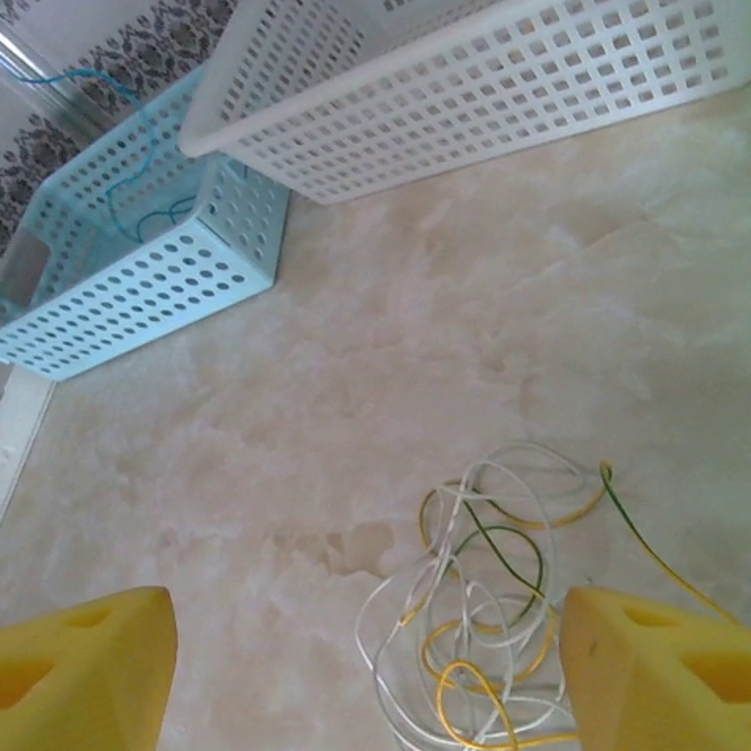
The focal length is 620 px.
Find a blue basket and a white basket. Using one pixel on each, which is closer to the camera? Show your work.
Blue basket: pixel (84, 295), depth ~ 44.5 cm
White basket: pixel (342, 98), depth ~ 31.5 cm
Compare the depths: 31.5 < 44.5
Closer to the camera: white basket
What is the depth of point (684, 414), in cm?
23.7
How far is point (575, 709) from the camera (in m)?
0.089
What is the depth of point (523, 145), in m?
0.348
